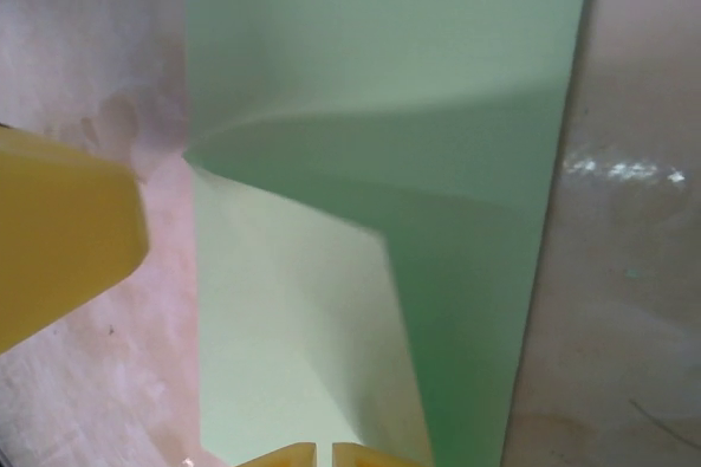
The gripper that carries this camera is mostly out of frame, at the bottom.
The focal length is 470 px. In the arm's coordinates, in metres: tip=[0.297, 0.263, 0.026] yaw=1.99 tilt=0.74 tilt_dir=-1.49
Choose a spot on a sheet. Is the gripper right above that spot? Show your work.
Sheet: pixel (416, 176)
Going straight down, the gripper lands at: (374, 431)
Error right in the picture ≈ 0.010 m
Error up in the picture ≈ 0.056 m
Picture right, in the arm's axes = (cos(yaw), sin(yaw)) = (cos(1.99), sin(1.99)) = (-0.407, 0.913)
Picture up, in the arm's axes = (-sin(yaw), cos(yaw)) = (-0.913, -0.407)
Move = error right * picture right + error up * picture up = 0.010 * (-0.407, 0.913) + 0.056 * (-0.913, -0.407) = (-0.055, -0.014) m
New position = tip + move = (0.297, 0.263) + (-0.055, -0.014) = (0.242, 0.249) m
Distance to move = sqrt((-0.055)^2 + (-0.014)^2) = 0.057 m
Lined up (within 0.02 m)? 0.057 >= 0.02, so no
